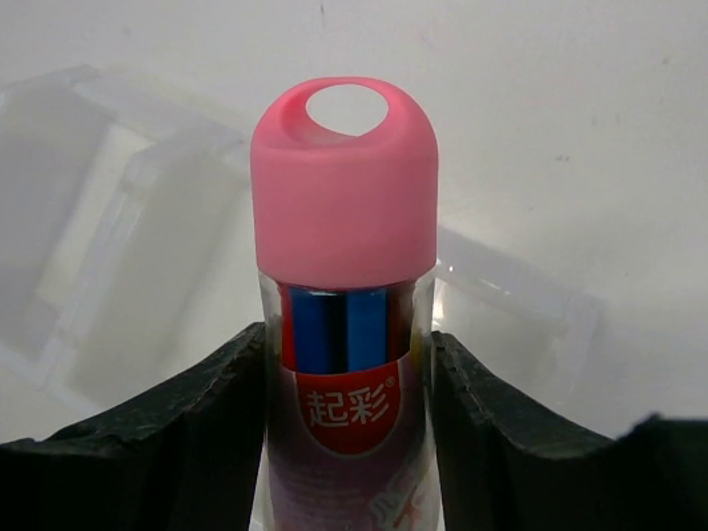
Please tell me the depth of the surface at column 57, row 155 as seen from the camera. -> 14.2 in
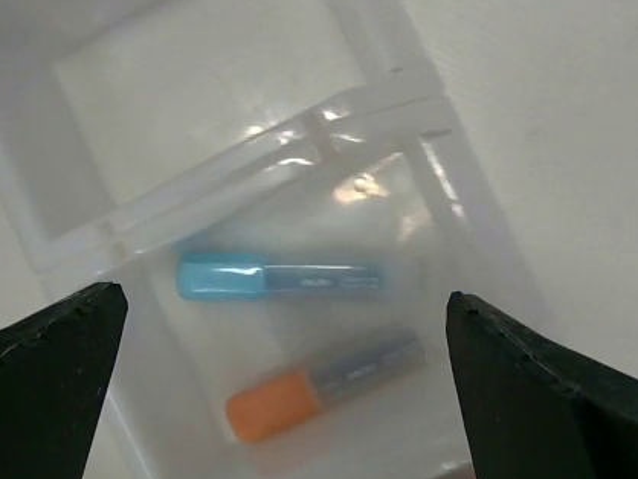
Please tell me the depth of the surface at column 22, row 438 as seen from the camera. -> 3.9 in
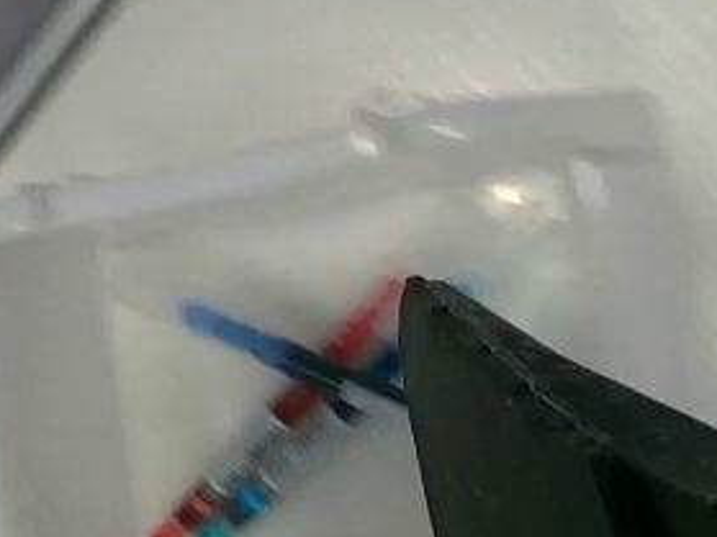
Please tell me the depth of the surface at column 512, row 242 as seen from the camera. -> 11.5 in
